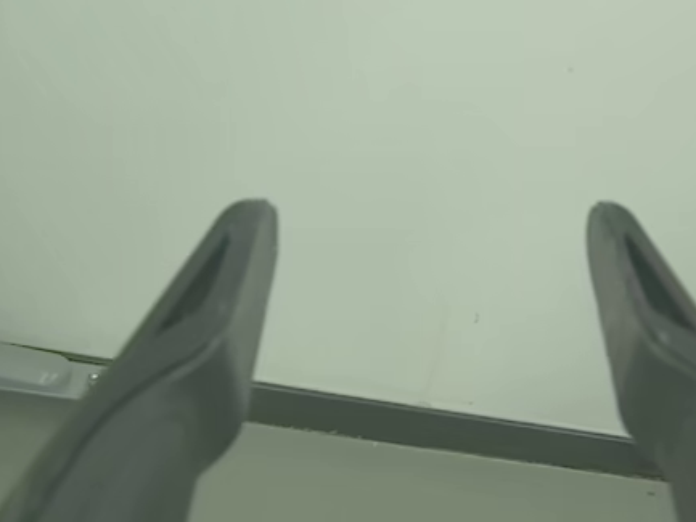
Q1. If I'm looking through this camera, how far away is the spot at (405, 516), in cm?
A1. 76.6

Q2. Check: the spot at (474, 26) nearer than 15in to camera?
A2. no

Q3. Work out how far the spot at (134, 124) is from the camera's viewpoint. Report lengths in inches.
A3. 26.1

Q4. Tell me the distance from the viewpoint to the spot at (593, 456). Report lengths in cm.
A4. 83.0

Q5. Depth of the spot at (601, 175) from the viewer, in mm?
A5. 657

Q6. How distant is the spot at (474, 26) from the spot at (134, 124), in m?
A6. 0.295

